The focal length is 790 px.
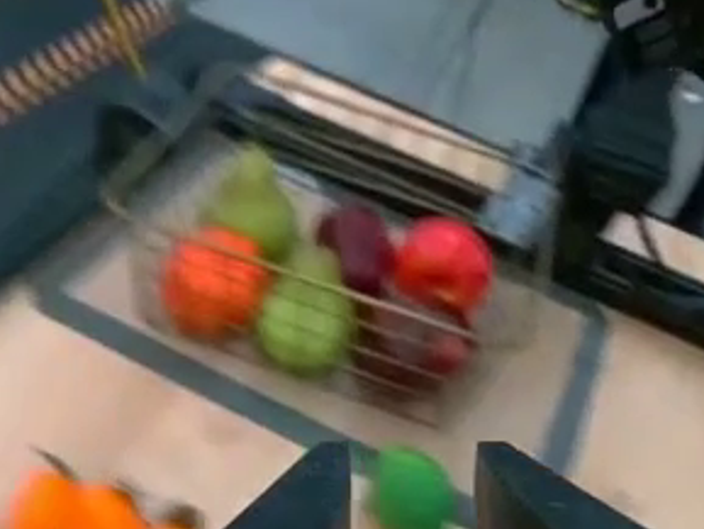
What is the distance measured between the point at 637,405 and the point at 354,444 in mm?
248

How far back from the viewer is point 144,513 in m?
0.467

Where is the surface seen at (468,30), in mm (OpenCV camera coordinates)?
(462, -917, 3226)

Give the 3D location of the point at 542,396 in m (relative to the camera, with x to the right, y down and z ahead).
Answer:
(0.150, 0.105, 0.619)

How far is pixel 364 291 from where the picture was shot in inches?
23.40

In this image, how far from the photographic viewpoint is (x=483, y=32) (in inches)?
127.27

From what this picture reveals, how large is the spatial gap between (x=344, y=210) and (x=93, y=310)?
0.209 meters

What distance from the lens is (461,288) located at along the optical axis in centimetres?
60.4

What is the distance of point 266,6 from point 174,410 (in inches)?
106.43

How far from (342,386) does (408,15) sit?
2.843 meters

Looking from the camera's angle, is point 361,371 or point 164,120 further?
point 164,120

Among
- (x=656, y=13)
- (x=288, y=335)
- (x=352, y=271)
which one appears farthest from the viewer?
(x=352, y=271)

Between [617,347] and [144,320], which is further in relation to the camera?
[617,347]

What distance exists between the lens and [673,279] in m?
0.748

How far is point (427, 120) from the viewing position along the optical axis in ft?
2.916

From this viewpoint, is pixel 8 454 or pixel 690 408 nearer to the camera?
pixel 8 454

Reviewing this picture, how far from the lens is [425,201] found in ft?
2.529

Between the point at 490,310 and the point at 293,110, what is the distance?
0.304 meters

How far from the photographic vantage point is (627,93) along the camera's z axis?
2.233ft

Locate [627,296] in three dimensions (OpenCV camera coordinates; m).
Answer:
(0.250, 0.030, 0.719)

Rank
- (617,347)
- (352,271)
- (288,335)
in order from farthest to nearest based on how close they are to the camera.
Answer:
(617,347) > (352,271) > (288,335)

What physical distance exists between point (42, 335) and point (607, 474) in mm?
424

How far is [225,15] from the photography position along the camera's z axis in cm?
289.8
